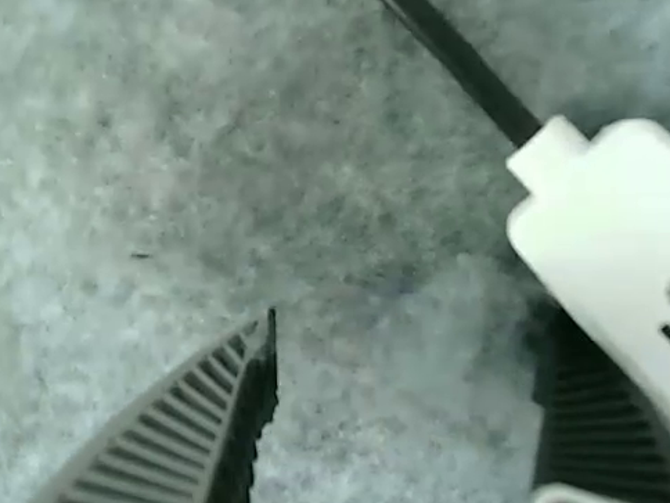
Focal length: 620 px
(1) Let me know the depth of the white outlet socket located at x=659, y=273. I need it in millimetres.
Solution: 107 mm
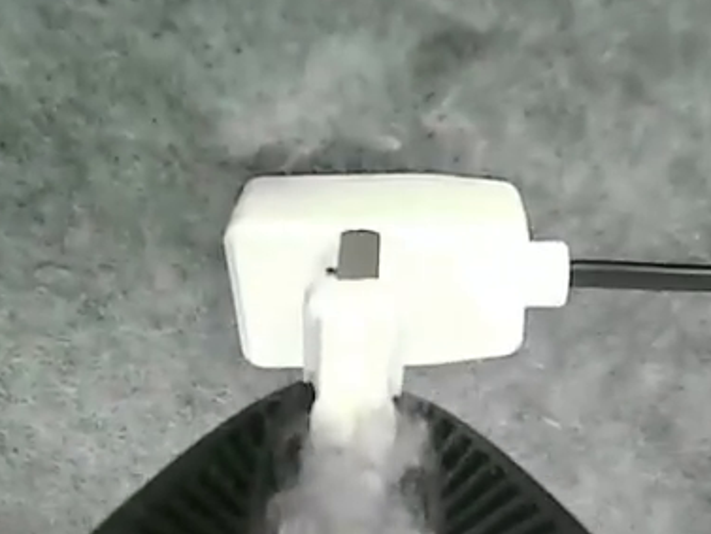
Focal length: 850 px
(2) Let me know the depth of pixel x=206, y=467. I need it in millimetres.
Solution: 107 mm
